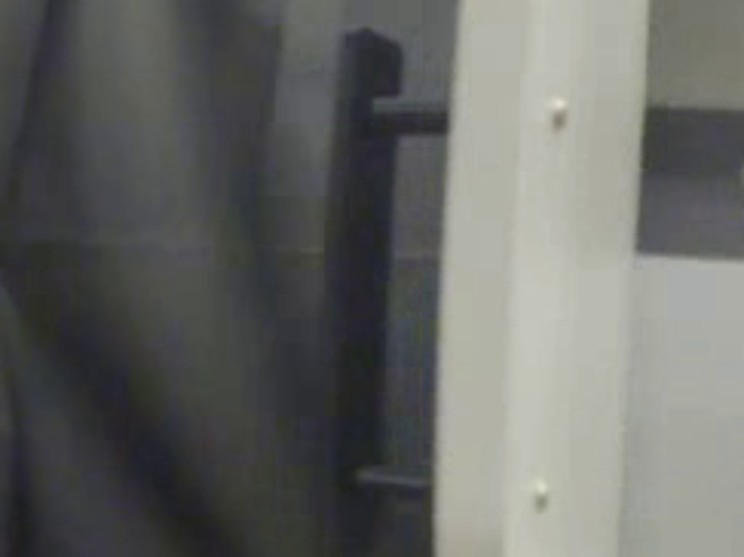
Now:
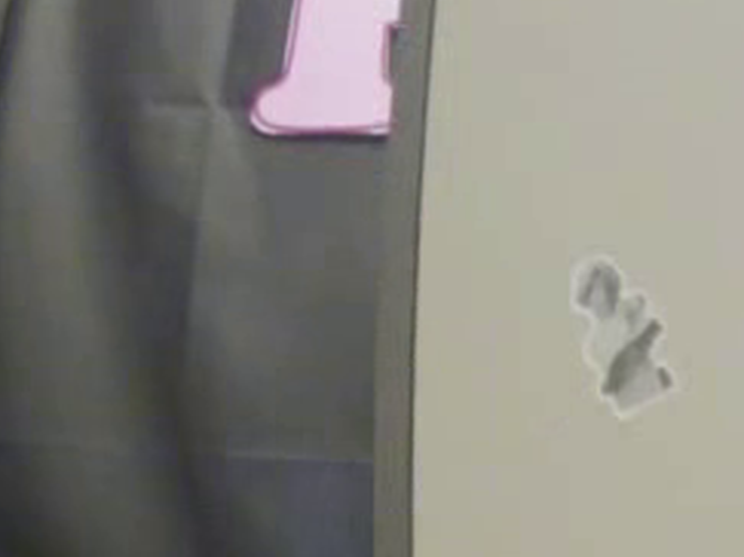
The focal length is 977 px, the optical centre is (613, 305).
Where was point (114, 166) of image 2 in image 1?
out of view
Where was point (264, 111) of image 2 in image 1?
out of view
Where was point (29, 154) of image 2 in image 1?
out of view
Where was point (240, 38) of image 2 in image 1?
out of view
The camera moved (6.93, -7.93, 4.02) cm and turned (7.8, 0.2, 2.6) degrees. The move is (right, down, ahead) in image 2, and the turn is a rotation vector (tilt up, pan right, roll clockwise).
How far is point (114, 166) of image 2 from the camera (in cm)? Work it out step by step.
Match in image 1: out of view, so can't triangulate
Depth by eye ≈ 95.4 cm
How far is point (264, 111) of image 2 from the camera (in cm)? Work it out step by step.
Match in image 1: out of view, so can't triangulate
Depth by eye ≈ 98.6 cm
